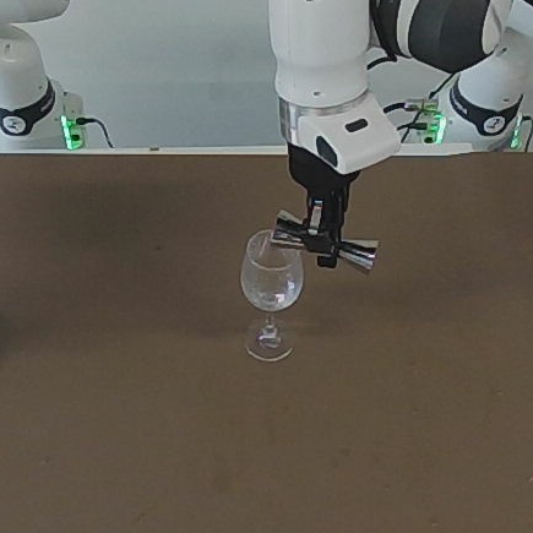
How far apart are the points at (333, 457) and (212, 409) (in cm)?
16.6
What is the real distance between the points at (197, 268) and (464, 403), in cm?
42.1
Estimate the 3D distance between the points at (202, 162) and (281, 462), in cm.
54.0
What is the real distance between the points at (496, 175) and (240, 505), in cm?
68.7
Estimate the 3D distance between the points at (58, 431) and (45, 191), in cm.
42.3
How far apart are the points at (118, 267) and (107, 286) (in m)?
0.036
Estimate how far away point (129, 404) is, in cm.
97.5
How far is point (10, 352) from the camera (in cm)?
101.8
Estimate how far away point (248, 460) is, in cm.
93.5
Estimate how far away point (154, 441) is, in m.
0.945
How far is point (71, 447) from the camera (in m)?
0.940
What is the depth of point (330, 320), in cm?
106.0
